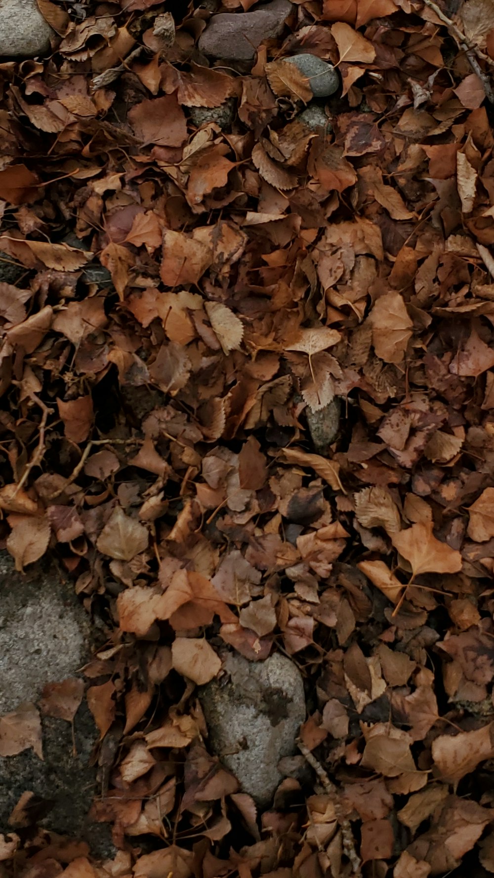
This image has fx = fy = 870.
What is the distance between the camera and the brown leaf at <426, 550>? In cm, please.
Looking through the camera, the brown leaf at <426, 550> is about 71.8 cm away.
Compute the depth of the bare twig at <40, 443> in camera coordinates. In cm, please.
The distance from the camera to the bare twig at <40, 443> is 71.4 cm.
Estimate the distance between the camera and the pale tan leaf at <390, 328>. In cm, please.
The pale tan leaf at <390, 328> is at a depth of 74.8 cm.
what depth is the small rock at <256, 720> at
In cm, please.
The small rock at <256, 720> sits 69.9 cm from the camera.
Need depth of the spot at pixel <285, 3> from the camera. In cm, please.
The spot at pixel <285, 3> is at a depth of 79.0 cm.
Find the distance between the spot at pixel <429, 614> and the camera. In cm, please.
Measured from the camera, the spot at pixel <429, 614> is 74.2 cm away.
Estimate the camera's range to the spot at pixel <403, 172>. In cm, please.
The range from the camera to the spot at pixel <403, 172> is 78.9 cm.
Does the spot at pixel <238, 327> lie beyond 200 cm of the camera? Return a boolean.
false
